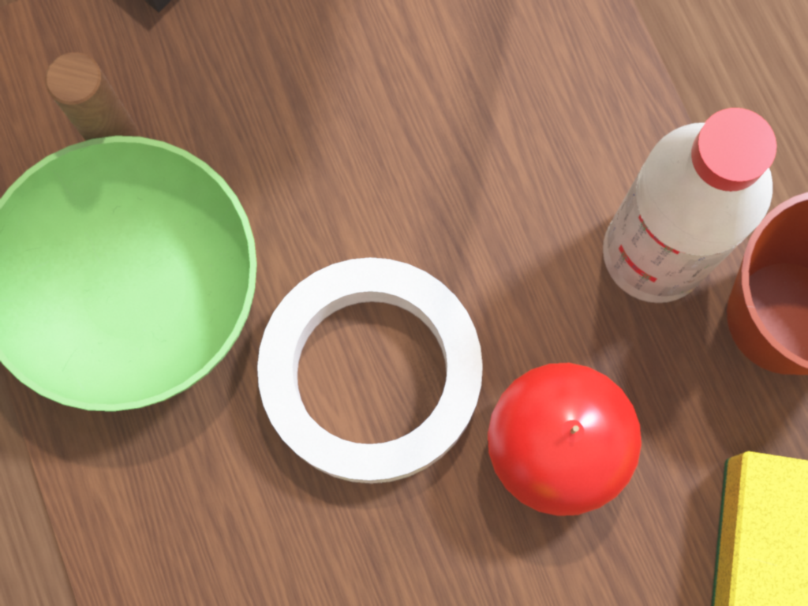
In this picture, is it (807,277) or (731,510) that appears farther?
(807,277)

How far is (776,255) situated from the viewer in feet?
1.949

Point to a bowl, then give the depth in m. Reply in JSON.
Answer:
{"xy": [121, 273], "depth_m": 0.608}

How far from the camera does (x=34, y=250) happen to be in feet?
1.964

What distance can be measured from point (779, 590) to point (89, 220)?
38.3cm

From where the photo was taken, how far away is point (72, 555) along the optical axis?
581 millimetres

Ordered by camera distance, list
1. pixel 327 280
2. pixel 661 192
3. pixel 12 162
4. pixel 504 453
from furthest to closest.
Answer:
pixel 12 162 → pixel 327 280 → pixel 504 453 → pixel 661 192

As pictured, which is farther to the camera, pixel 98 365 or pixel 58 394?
pixel 98 365

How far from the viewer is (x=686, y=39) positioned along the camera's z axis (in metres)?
0.640

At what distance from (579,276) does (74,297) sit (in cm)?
26.0

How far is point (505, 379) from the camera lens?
59.8 centimetres

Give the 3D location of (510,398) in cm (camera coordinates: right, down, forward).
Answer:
(4.9, 4.4, 54.5)

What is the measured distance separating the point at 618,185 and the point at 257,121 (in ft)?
0.636

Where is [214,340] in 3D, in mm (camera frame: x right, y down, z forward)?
(-94, 19, 586)

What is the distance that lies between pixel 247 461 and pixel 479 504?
0.118 metres

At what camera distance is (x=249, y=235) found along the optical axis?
570 mm

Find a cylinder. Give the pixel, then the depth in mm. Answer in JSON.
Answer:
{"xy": [87, 98], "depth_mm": 548}

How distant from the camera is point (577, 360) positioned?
599 millimetres

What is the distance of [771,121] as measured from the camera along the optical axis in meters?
0.629
